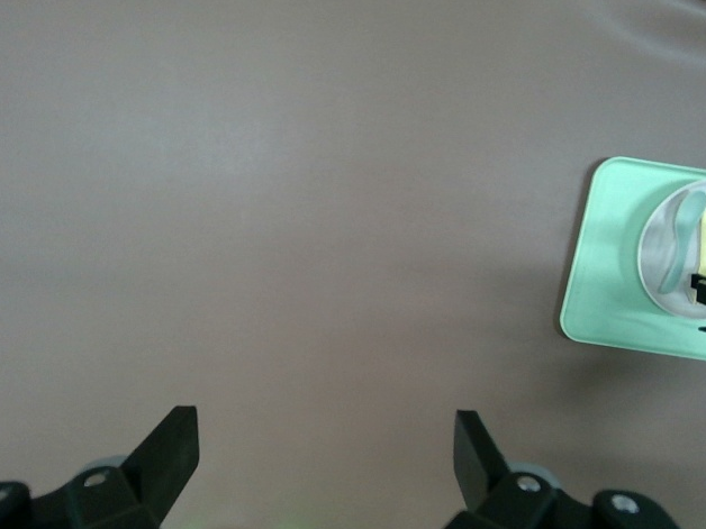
viewer distance to the tray (mm) = 623
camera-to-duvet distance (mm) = not in the image
